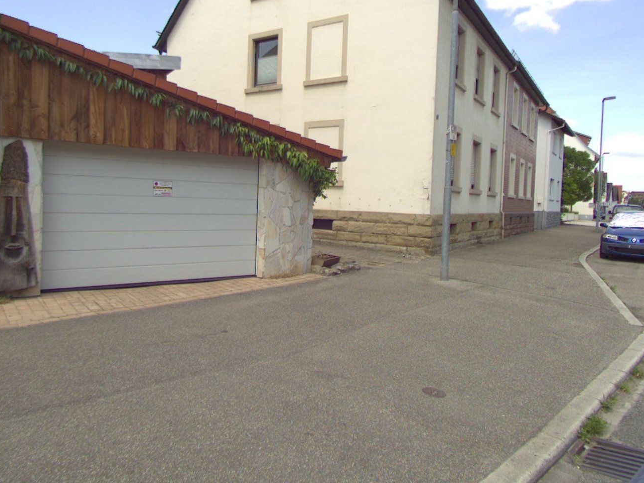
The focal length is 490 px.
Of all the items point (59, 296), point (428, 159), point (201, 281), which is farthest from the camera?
point (428, 159)

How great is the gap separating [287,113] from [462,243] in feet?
21.6

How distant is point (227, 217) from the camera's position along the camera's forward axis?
26.3 feet

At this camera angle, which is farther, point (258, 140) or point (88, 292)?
point (258, 140)

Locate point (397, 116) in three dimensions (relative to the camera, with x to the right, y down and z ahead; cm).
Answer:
(199, -322, 1332)

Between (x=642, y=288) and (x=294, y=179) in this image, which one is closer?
(x=294, y=179)

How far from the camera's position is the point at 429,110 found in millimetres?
12929

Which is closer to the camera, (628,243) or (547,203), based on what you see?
(628,243)

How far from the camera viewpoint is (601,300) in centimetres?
847

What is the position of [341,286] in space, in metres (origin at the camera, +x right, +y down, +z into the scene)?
(0.30, 0.68, 7.86)

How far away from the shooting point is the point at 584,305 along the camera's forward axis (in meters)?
7.85

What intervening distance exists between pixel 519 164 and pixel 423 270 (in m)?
15.4

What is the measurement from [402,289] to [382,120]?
22.2ft

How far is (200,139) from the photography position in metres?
7.29

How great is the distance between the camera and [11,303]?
221 inches

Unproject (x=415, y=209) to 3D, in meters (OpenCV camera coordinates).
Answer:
(2.42, -0.82, 13.26)

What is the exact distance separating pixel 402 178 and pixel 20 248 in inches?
384

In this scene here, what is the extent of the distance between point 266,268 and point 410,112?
22.6 ft

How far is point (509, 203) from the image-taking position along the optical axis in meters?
21.7

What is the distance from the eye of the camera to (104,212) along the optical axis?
6716 millimetres

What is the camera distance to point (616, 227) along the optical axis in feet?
52.0

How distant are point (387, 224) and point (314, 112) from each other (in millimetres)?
3907

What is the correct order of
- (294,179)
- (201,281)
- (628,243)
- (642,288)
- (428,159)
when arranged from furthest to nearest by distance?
(628,243) → (428,159) → (642,288) → (294,179) → (201,281)
